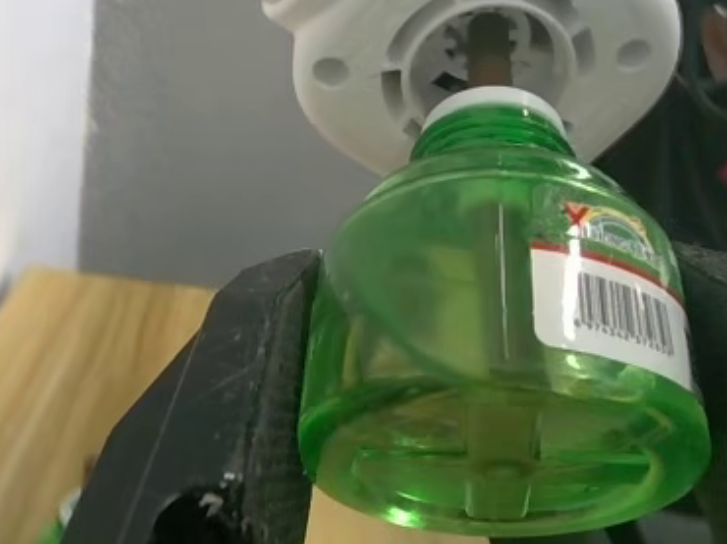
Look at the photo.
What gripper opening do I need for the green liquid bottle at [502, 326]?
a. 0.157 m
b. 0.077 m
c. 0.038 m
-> c
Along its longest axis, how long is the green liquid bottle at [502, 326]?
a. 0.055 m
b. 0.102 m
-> a
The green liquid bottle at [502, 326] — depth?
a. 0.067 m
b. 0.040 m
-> a
